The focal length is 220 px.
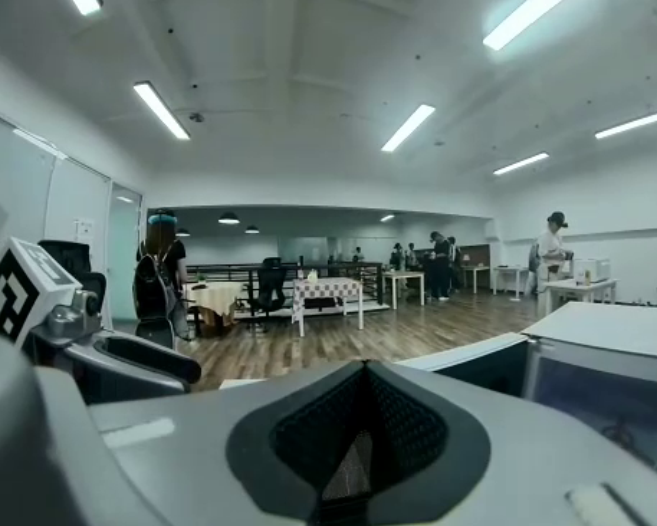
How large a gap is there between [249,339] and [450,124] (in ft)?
15.40

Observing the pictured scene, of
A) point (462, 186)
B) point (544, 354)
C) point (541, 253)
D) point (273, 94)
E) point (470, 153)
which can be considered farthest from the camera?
point (462, 186)

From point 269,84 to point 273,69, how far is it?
280 millimetres

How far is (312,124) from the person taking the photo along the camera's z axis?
11.590 feet

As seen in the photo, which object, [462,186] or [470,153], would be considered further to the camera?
[462,186]

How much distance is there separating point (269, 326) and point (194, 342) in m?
1.15

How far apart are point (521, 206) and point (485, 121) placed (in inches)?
100.38

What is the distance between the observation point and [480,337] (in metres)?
2.41

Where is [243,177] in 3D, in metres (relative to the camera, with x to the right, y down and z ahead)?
(-1.638, -1.589, 3.924)

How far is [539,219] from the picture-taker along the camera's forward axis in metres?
3.44

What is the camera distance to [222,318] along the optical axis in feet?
11.13

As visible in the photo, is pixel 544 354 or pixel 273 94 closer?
pixel 544 354

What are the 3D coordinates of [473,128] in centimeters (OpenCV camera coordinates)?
(249.8, -242.9, 292.4)

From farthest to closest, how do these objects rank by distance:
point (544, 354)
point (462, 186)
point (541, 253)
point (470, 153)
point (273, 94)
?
point (462, 186)
point (470, 153)
point (273, 94)
point (541, 253)
point (544, 354)

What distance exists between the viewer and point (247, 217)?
517.5cm

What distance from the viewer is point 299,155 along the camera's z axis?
4008 millimetres

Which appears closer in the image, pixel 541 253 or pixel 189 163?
pixel 541 253

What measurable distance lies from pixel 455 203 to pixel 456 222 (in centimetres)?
82.1

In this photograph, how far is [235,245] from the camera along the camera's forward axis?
5203mm

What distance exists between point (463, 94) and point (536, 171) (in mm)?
2955

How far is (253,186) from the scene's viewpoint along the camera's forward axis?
395.9 cm

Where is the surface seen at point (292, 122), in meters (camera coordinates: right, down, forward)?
(-0.718, -2.488, 3.522)

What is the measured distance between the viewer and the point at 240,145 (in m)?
3.85
